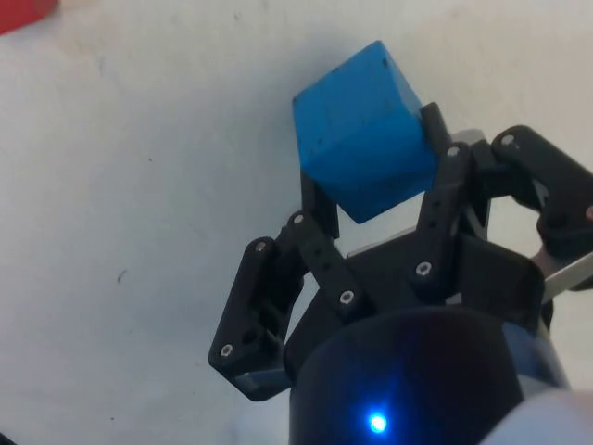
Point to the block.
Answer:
(364,146)

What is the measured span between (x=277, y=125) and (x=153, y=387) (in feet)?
1.042

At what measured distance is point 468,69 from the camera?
0.328m

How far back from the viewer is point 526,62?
1.072 feet

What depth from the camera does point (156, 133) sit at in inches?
13.83

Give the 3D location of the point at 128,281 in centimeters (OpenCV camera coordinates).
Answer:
(-13.3, 3.8, 44.4)

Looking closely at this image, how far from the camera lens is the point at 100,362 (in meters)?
0.515

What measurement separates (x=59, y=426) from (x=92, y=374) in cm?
10.9

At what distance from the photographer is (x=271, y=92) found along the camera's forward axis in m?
0.334

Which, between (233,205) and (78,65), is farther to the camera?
(233,205)

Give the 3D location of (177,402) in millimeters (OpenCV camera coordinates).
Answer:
(-121, 170, 567)

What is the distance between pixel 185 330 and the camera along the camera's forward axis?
0.488 meters

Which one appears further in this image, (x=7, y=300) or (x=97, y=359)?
(x=97, y=359)

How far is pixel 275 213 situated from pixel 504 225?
16.8 centimetres

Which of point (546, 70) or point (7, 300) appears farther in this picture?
point (7, 300)

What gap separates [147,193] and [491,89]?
22.9 centimetres

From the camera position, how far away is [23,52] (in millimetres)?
313

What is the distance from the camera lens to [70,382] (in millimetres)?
535
